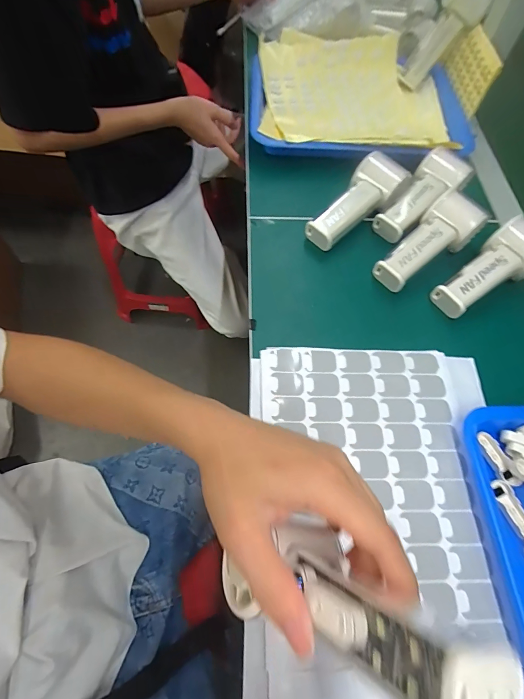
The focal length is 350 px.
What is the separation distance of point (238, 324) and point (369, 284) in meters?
0.453

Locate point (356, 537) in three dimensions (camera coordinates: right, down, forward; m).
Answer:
(0.046, 0.091, 0.169)

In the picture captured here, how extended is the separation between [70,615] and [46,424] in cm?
78.9

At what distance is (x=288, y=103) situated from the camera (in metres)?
0.567

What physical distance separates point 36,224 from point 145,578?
1.264 meters

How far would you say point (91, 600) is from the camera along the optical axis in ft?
1.214

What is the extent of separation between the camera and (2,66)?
30.52 inches

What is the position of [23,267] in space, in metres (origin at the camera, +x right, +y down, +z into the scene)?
(-0.927, -0.317, 1.351)

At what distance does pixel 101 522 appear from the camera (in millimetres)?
416

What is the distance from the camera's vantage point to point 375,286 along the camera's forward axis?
1.409ft

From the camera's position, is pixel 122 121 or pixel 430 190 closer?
pixel 430 190

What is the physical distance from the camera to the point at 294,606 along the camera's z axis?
159 mm

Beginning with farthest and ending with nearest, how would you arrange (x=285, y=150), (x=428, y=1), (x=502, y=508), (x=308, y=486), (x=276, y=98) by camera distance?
1. (x=428, y=1)
2. (x=276, y=98)
3. (x=285, y=150)
4. (x=502, y=508)
5. (x=308, y=486)

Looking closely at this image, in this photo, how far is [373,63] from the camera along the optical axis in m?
0.602

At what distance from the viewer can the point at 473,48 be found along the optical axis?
1.692ft

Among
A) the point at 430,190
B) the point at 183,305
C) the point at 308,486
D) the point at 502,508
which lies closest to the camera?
the point at 308,486

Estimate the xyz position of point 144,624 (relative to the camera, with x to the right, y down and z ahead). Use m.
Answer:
(-0.139, 0.325, 0.410)

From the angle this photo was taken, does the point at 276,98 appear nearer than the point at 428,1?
Yes

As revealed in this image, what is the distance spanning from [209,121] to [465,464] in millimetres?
649

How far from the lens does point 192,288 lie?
0.815 metres

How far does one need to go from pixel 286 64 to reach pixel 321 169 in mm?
216

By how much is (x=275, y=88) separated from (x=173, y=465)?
2.019 ft

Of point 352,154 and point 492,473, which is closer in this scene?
point 492,473
